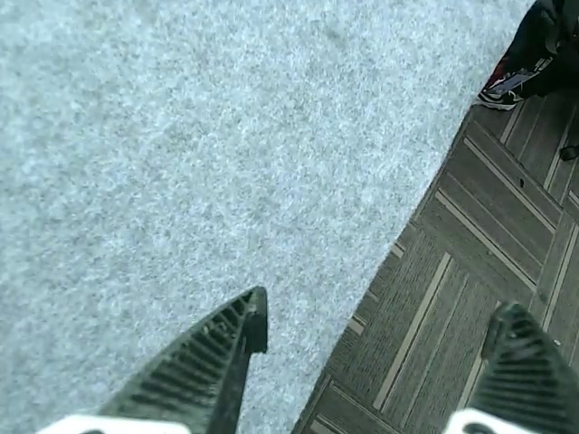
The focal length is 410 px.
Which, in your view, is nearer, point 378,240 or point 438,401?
point 378,240

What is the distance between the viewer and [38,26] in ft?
0.529

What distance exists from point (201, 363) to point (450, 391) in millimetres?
1123

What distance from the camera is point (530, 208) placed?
4.254 ft

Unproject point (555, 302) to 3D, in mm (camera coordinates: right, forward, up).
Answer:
(794, 1265, -262)

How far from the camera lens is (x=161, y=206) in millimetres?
171

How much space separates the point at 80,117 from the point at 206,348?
0.116m

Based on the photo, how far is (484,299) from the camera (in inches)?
45.16

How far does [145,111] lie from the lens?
175mm

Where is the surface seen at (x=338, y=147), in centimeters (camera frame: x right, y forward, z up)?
(2.2, 21.7, 3.7)

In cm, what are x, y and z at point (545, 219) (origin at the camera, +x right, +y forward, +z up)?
(79.6, 132.0, -0.5)

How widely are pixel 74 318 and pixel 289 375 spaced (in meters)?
0.091

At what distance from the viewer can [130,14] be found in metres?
0.179

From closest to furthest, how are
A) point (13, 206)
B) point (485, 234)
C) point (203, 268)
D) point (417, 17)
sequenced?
point (13, 206), point (203, 268), point (417, 17), point (485, 234)

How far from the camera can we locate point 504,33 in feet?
0.985

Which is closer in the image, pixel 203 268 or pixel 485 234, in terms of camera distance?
pixel 203 268

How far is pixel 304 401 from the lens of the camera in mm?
184

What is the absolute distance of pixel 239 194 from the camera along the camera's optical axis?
0.188 m

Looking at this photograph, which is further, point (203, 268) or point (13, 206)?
point (203, 268)

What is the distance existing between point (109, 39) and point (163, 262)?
3.84 inches

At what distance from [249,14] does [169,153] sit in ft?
0.283

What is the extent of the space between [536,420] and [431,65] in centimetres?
23.1

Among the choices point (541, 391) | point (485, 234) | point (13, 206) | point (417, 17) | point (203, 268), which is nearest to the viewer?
point (541, 391)
